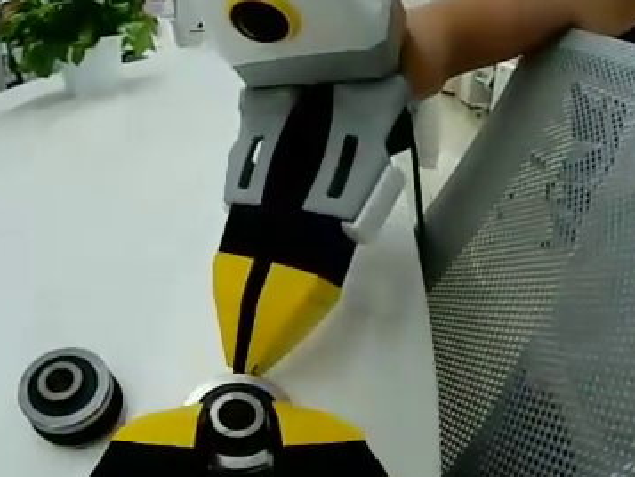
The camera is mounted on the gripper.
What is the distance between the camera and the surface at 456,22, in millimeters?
196 mm.
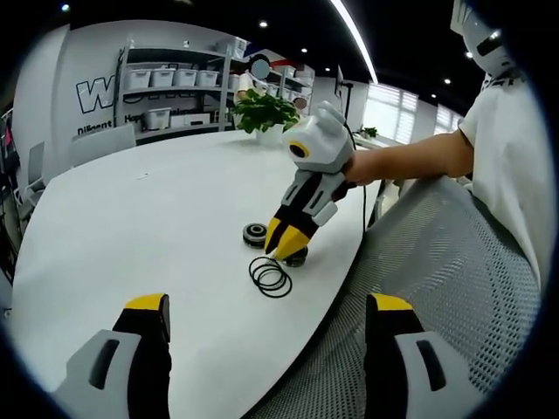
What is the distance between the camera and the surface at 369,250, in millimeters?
294 mm.
